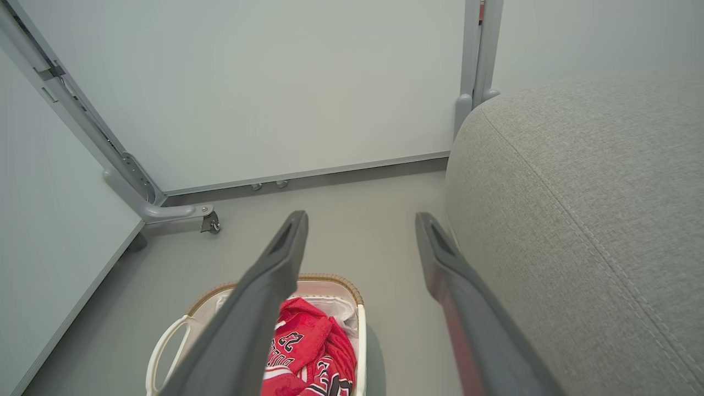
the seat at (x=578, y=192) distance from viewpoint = 0.245 m
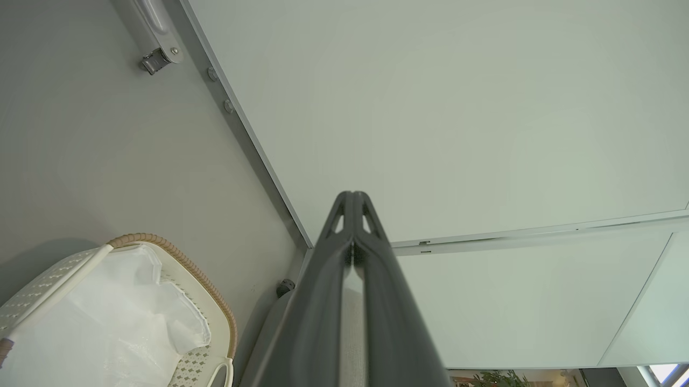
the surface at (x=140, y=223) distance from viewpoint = 0.511 m
